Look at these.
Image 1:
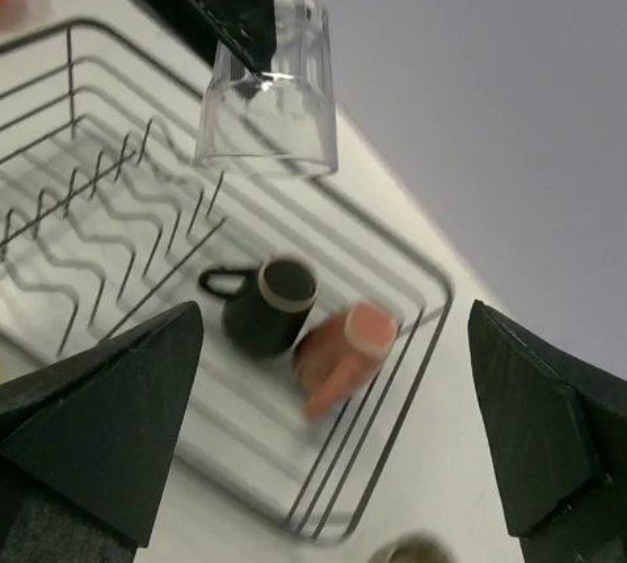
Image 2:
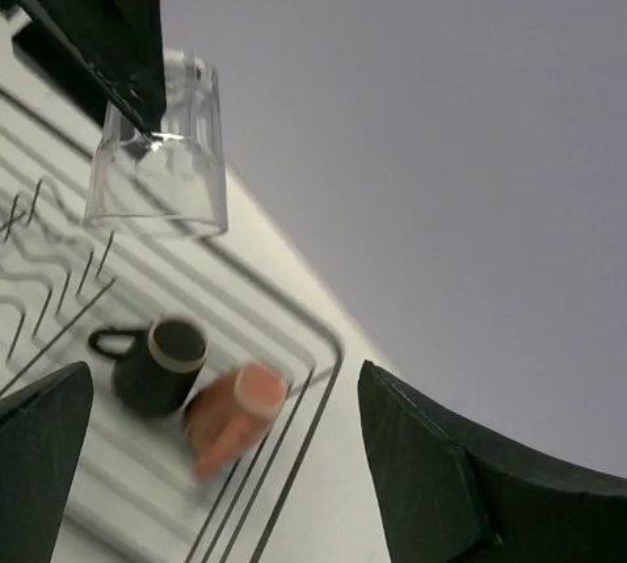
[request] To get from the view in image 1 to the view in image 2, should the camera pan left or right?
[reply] Right
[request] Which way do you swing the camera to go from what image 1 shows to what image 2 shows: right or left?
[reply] Right
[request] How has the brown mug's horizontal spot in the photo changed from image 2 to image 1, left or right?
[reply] Right
